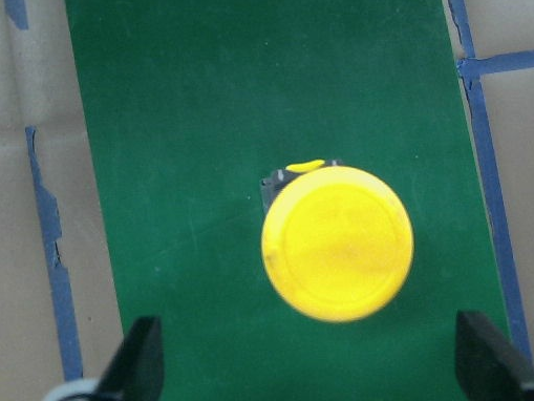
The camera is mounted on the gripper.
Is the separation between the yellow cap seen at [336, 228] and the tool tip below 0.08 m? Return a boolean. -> true
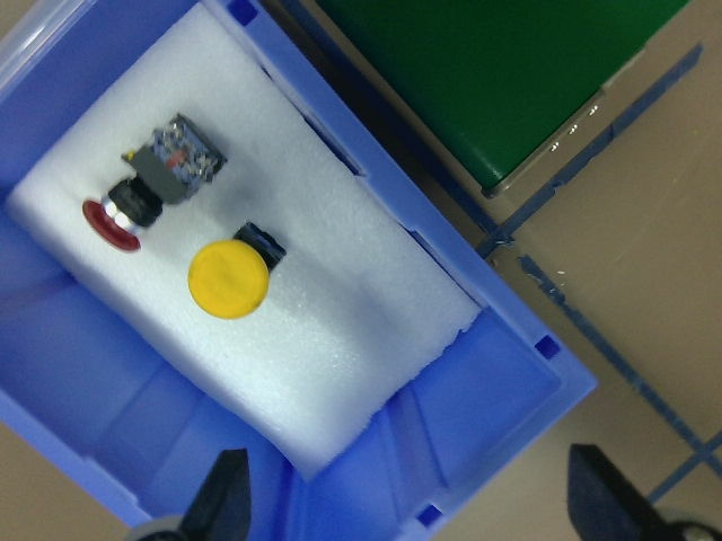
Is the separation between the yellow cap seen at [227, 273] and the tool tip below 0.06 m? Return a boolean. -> false
